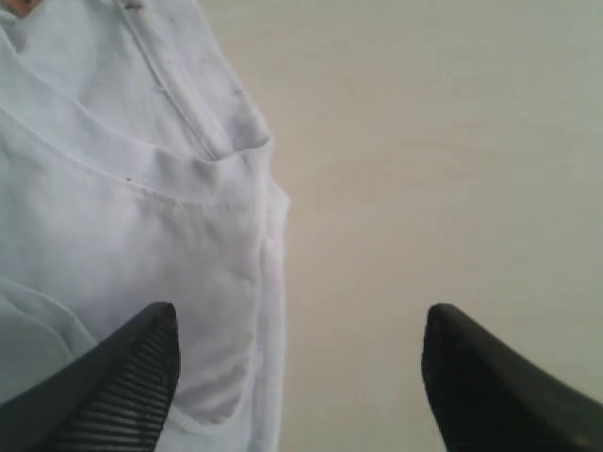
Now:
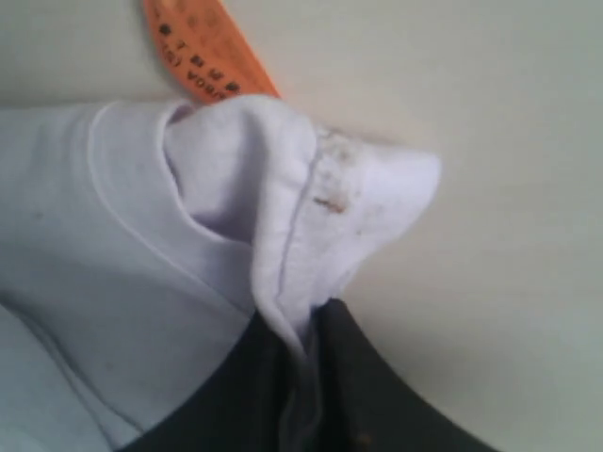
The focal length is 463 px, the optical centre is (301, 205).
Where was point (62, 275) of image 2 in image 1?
[29, 246]
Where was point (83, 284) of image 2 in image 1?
[44, 252]
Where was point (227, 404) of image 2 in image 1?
on the gripper
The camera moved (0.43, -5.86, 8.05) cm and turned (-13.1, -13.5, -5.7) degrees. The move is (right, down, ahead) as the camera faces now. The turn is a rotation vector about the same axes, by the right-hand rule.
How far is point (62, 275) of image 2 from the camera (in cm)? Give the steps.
In image 1: (29, 246)
Lens distortion: small
Without the rotation = (29, 246) rotated by (13.1, 13.5, 5.7) degrees = (161, 121)
Parallax in y = 121 - 275 = -154 px
Pixels from centre = 121 - 205 = -84 px
Depth = (focal length * move down - pixels from centre * move ahead) / parallax = (463 * (-5.86) - (-84) * 8.05) / (-154) = (-2713.18 - (-676.2)) / (-154) = -2036.98 / (-154) = 13.2 cm
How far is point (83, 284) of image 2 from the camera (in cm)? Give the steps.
In image 1: (44, 252)
Lens distortion: small
Without the rotation = (44, 252) rotated by (13.1, 13.5, 5.7) degrees = (173, 127)
Parallax in y = 127 - 284 = -157 px
Pixels from centre = 127 - 205 = -78 px
Depth = (focal length * move down - pixels from centre * move ahead) / parallax = (463 * (-5.86) - (-78) * 8.05) / (-157) = (-2713.18 - (-627.9)) / (-157) = -2085.28 / (-157) = 13.3 cm
